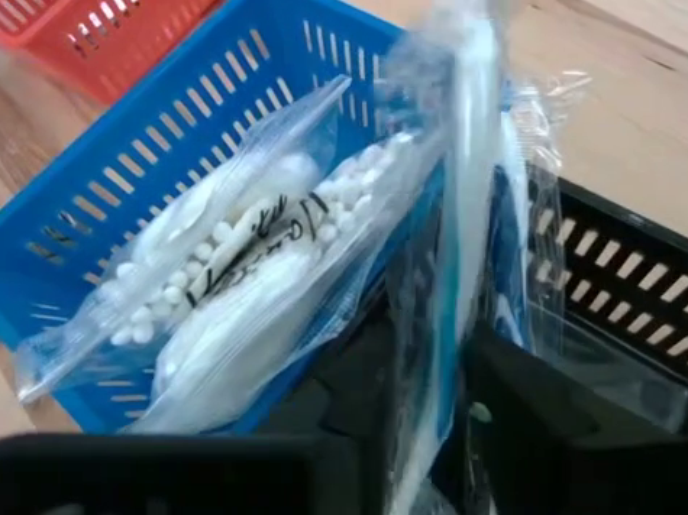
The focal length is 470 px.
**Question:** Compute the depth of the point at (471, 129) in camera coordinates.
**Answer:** The depth is 94 mm.

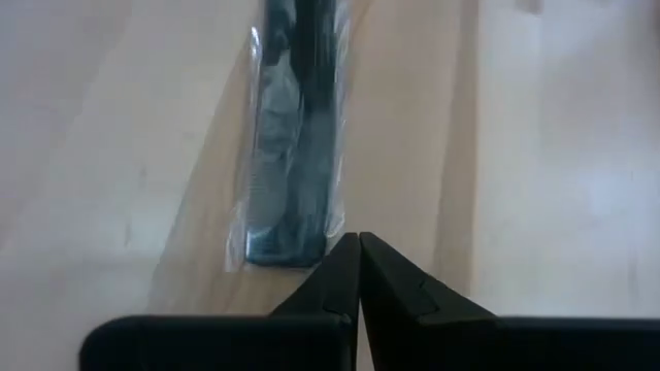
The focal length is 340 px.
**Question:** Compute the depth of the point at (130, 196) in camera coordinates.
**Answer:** The depth is 110 mm.

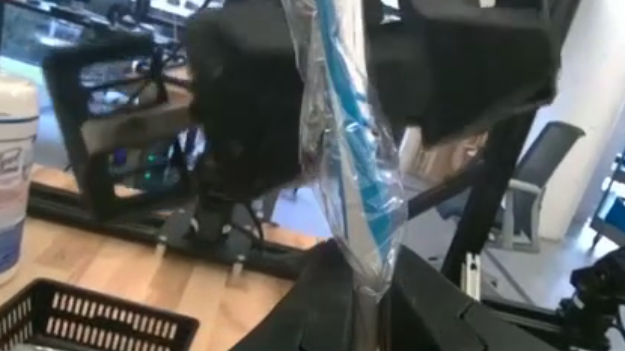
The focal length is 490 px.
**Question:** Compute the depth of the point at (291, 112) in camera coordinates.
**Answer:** The depth is 156 mm.

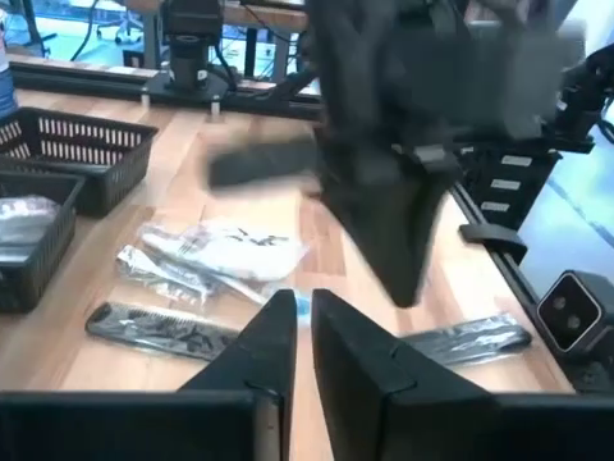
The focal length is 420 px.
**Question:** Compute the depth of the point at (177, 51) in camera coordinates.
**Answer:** The depth is 597 mm.

